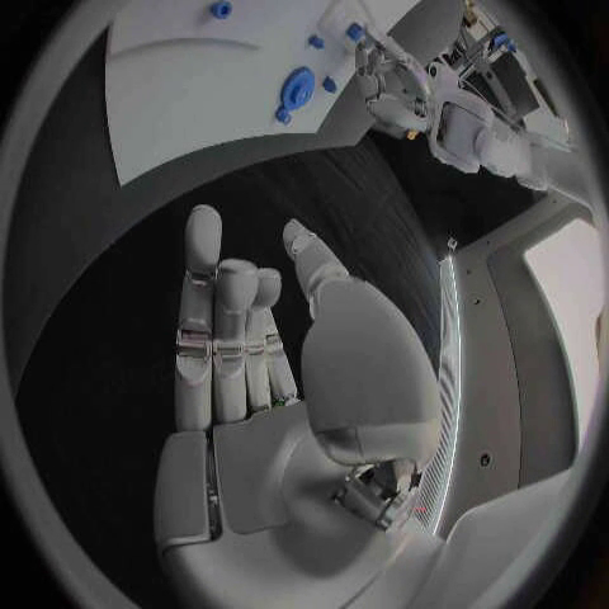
| distance the surface at (209,127) to the surface at (190,156) | 5.0 cm. |
| farther from viewpoint the surface at (248,159) vs the surface at (222,151) | The surface at (248,159). |
| depth to the surface at (209,127) | 14.9 cm. |
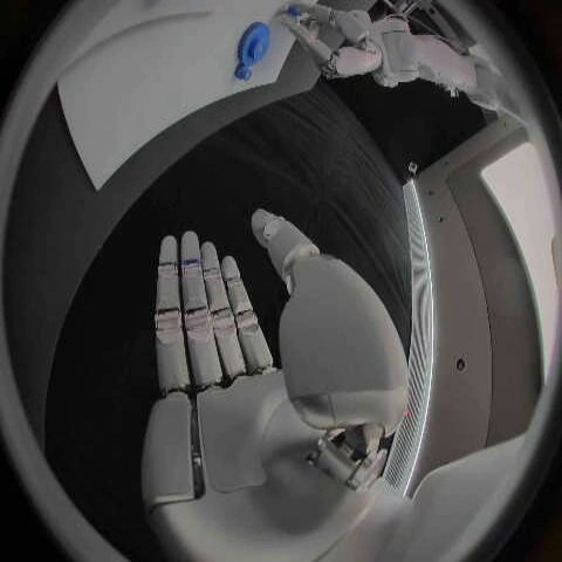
| depth to the surface at (183,135) | 18.4 cm. |
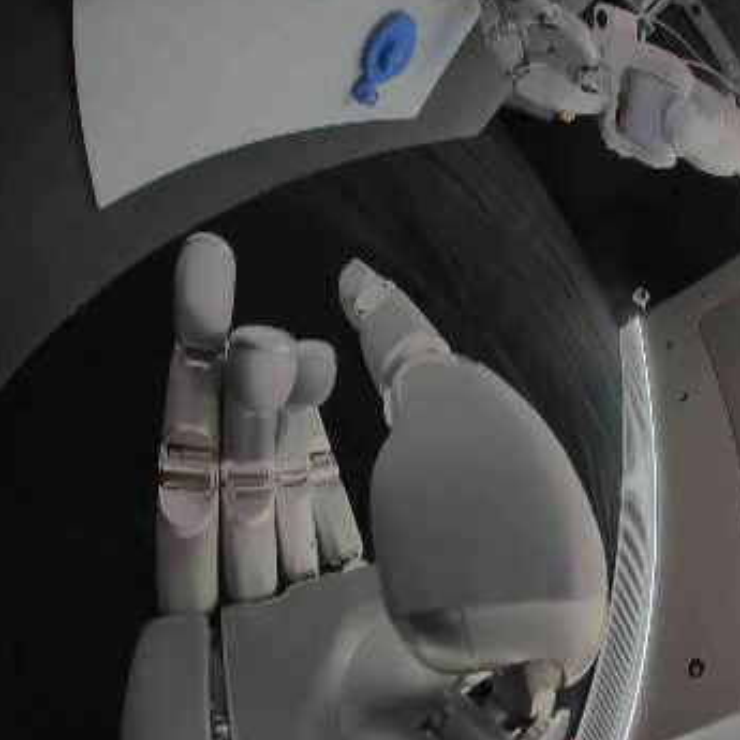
| depth to the surface at (294,159) | 27.9 cm. |
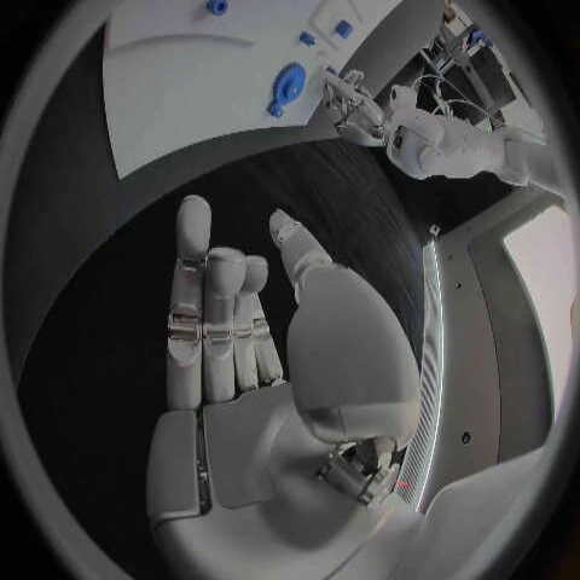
| depth to the surface at (191,125) | 13.8 cm. |
